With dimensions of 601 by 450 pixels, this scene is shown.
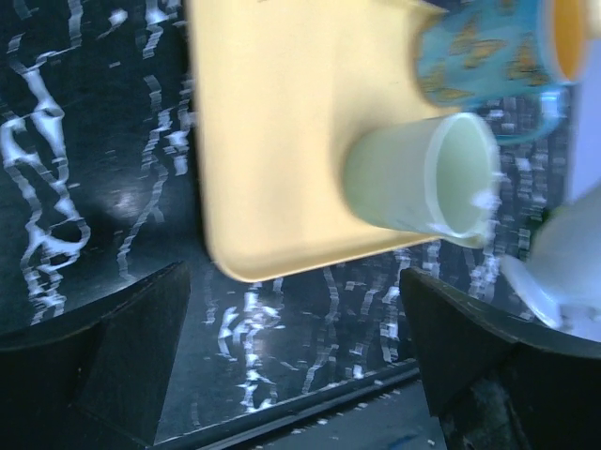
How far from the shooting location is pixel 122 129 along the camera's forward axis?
0.207 meters

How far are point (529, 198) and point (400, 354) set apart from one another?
1.068 ft

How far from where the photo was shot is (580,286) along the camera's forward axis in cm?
24.7

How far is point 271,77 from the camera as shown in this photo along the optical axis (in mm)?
258

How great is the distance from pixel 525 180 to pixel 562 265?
31.1 centimetres

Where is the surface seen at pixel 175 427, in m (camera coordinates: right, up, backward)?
(-0.084, -0.132, -0.240)

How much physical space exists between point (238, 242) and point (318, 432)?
18.9 centimetres

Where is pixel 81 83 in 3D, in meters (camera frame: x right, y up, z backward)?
(-0.118, 0.077, -0.193)

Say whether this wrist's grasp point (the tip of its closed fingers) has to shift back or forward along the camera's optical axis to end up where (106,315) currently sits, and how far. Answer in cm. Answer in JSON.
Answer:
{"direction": "back", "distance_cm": 6.0}

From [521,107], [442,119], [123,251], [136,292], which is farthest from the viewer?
[521,107]

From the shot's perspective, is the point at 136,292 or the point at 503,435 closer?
the point at 503,435

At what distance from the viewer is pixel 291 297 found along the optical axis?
288mm

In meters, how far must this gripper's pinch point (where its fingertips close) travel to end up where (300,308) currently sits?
0.152

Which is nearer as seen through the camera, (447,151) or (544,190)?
(447,151)

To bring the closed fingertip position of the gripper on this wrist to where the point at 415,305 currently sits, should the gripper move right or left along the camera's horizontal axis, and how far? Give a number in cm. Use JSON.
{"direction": "right", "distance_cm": 4.4}

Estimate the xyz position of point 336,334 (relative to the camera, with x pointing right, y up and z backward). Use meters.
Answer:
(0.031, -0.093, -0.321)

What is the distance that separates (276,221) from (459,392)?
0.190m

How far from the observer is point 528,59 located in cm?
26.5

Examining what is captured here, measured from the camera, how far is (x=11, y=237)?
0.594 ft

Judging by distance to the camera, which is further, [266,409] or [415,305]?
[266,409]

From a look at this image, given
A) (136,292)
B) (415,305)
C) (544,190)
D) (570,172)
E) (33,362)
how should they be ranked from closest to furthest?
(33,362)
(136,292)
(415,305)
(544,190)
(570,172)

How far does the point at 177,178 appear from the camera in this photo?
227mm

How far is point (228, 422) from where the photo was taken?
0.871 feet

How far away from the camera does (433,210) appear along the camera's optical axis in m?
0.235

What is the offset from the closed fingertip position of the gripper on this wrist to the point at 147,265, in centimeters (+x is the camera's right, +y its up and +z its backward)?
(-9.1, -0.3, -7.2)

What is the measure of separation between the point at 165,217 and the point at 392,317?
243 millimetres
